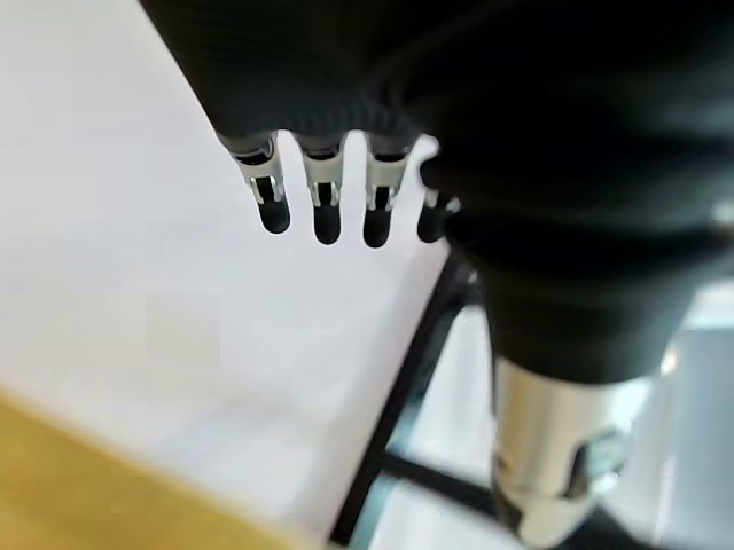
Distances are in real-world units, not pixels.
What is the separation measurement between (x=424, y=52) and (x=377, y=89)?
0.014m

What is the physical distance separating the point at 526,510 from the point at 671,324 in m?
0.052

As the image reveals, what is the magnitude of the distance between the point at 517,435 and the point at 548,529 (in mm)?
31

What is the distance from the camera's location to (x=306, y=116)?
0.248 feet

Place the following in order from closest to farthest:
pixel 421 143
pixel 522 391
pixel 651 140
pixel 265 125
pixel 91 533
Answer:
1. pixel 651 140
2. pixel 522 391
3. pixel 265 125
4. pixel 91 533
5. pixel 421 143

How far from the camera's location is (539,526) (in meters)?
0.082

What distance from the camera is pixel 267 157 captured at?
0.117 meters

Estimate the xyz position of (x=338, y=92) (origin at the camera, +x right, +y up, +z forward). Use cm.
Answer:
(-0.7, 3.7, 6.5)

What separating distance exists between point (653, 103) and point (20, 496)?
0.215 meters

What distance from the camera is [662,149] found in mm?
39

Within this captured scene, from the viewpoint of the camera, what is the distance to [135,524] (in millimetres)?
154

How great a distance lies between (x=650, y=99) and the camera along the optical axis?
0.122 feet

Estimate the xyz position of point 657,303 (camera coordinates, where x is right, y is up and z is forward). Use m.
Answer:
(0.036, -0.001, 0.046)

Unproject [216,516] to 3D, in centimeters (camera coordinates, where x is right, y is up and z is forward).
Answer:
(-7.7, -10.5, 17.3)

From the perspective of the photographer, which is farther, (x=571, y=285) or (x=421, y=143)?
(x=421, y=143)

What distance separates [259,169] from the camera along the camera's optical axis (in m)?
0.124

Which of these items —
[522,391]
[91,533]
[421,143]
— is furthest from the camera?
[421,143]

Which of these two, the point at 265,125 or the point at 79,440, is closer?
the point at 265,125

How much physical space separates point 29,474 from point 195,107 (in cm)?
22.7

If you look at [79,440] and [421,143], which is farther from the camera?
[421,143]

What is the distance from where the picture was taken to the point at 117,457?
0.511 feet

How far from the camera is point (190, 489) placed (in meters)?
0.170
